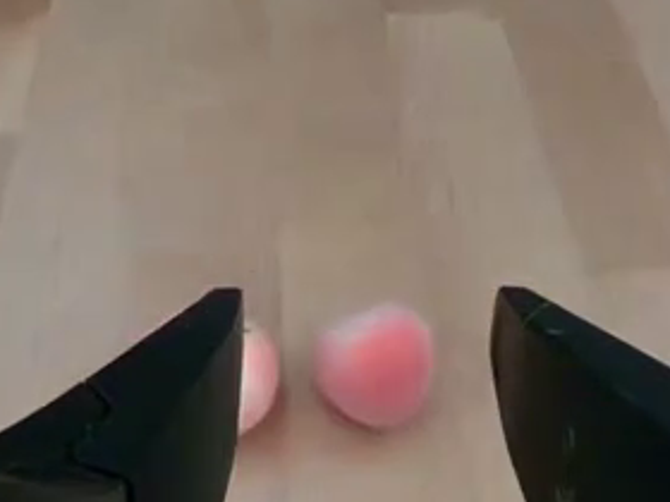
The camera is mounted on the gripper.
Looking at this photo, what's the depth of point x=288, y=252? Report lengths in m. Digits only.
0.248
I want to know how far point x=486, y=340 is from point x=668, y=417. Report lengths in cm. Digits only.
16.1
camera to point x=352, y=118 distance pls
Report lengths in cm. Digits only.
28.1
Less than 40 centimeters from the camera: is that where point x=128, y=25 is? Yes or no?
yes
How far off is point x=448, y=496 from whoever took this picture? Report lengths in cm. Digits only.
20.5
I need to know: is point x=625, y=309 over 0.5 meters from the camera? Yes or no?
no
